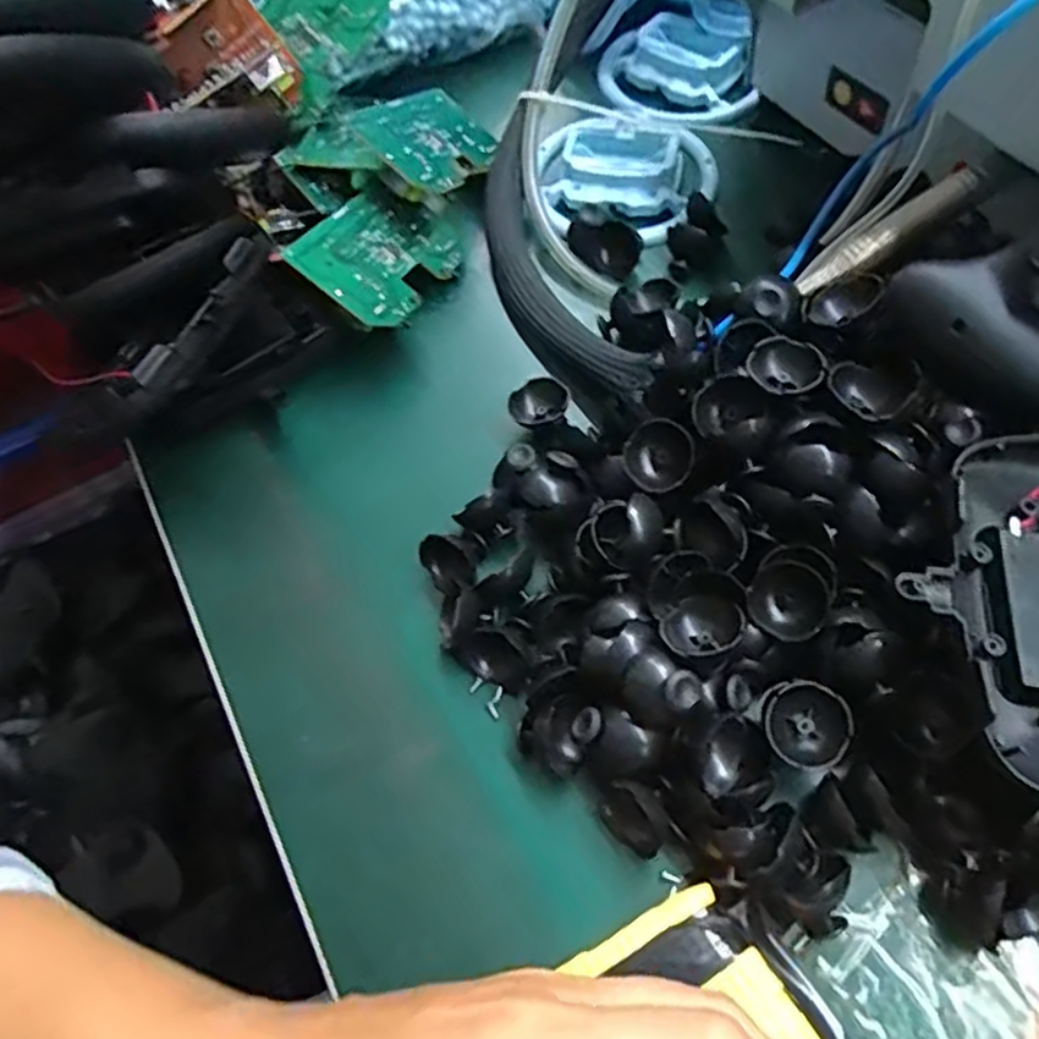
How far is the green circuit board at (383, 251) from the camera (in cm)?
38.0
